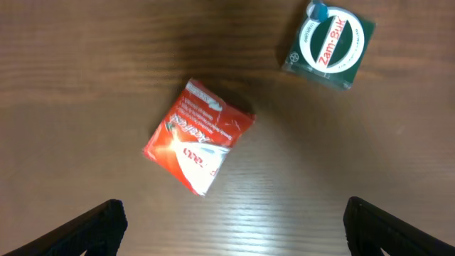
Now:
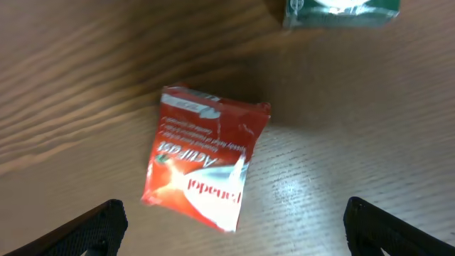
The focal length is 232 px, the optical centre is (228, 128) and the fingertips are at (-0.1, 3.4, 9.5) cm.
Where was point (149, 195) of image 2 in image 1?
[149, 150]
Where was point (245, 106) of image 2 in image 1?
[240, 110]
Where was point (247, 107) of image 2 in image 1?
[241, 111]
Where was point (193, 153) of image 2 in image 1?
[194, 129]
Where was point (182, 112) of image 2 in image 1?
[197, 98]
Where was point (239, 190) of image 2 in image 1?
[217, 166]
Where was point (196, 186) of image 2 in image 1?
[188, 154]
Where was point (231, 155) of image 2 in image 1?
[220, 139]
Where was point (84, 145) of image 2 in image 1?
[109, 100]
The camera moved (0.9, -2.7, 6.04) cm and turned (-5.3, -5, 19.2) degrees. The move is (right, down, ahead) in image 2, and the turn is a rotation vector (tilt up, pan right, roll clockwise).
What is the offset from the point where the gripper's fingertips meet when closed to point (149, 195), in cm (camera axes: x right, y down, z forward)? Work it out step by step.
Match in image 1: (149, 150)
Lens distortion: small
Corrected for the turn = (149, 150) rotated by (5.3, 5, -19.2) degrees = (179, 149)
Disparity in y = 149 - 195 = -46 px
Pixels from centre = 149 - 128 = 21 px
Depth = (focal length * move down - pixels from centre * move ahead) / disparity = (232 * (-2.7) - 21 * 6.04) / (-46) = (-626.4 - 126.84) / (-46) = -753.24 / (-46) = 16.4 cm
Right of the camera = (x - centre x) * depth / focal length = (149 - 228) * 16.4 / 232 = -5.6 cm
Down from the camera = (y - centre y) * depth / focal length = (195 - 128) * 16.4 / 232 = 4.7 cm
From the fingertips = (right, down, depth) - fingertips = (-5.6, 4.7, 16.4) - (-0.1, 3.4, 9.5) = (-5.5, 1.3, 6.9) cm
Between the fingers? no
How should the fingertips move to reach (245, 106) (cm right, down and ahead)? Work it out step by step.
Match in image 1: (240, 110)
Lens distortion: small
Corrected for the turn = (240, 110) rotated by (5.3, 5, -19.2) degrees = (250, 82)
Disparity in y = 82 - 106 = -24 px
Pixels from centre = 82 - 128 = -46 px
Depth = (focal length * move down - pixels from centre * move ahead) / disparity = (232 * (-2.7) - (-46) * 6.04) / (-24) = (-626.4 - (-277.84)) / (-24) = -348.56 / (-24) = 14.5 cm
Right of the camera = (x - centre x) * depth / focal length = (245 - 228) * 14.5 / 232 = 1.1 cm
Down from the camera = (y - centre y) * depth / focal length = (106 - 128) * 14.5 / 232 = -1.4 cm
From the fingertips = (right, down, depth) - fingertips = (1.1, -1.4, 14.5) - (-0.1, 3.4, 9.5) = (1.2, -4.8, 5.0) cm
Between the fingers? no
